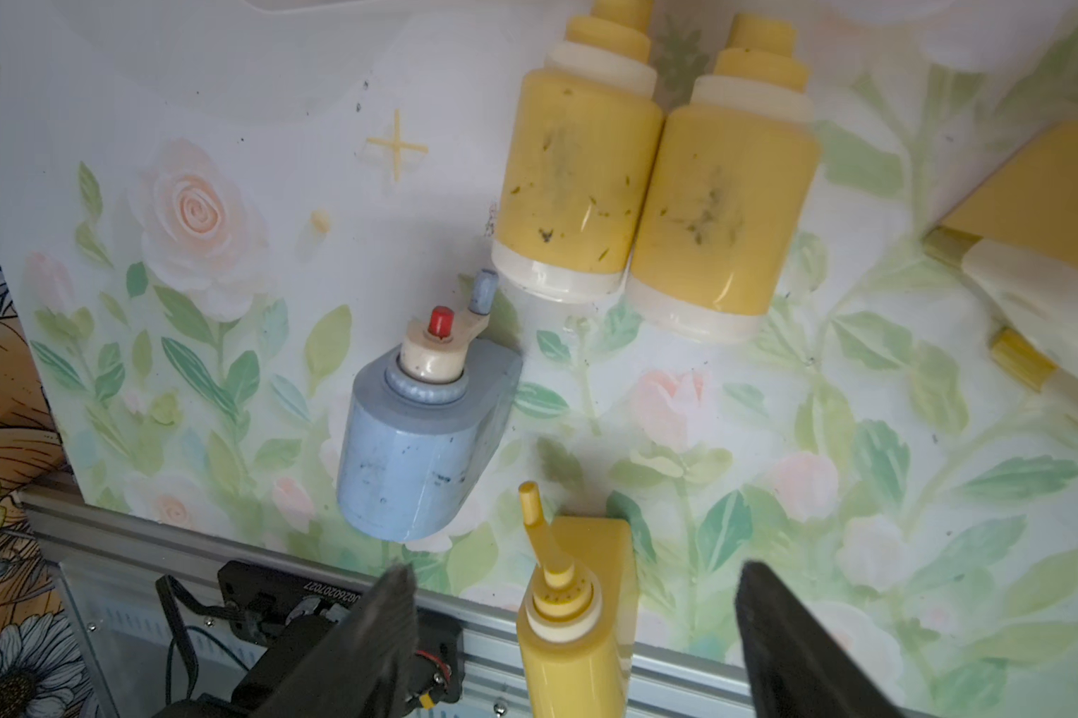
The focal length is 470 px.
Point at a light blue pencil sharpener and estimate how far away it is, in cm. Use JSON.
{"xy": [430, 405], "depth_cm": 19.6}
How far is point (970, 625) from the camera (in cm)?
24.9
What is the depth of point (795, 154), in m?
0.133
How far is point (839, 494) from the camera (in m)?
0.242
